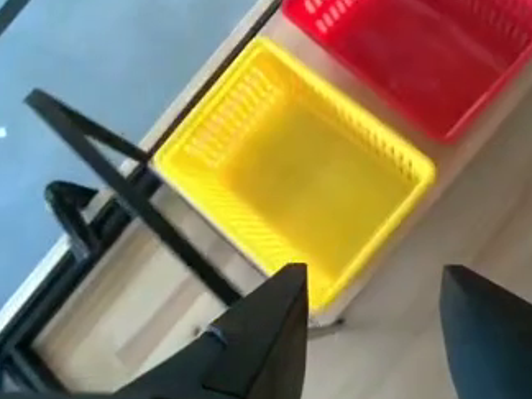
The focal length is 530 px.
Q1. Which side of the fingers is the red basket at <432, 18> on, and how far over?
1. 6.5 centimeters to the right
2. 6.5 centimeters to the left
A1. 1

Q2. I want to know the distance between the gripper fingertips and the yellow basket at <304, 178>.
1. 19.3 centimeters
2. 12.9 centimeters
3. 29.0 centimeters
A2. 3

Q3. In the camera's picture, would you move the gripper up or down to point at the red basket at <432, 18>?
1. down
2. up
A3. 2

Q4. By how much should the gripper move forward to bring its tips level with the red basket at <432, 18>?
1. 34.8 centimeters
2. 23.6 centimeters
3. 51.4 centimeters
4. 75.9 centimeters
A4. 1

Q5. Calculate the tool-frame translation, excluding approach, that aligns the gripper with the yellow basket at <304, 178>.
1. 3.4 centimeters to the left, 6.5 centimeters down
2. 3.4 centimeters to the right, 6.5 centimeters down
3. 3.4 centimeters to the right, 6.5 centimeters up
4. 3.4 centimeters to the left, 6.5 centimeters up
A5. 1

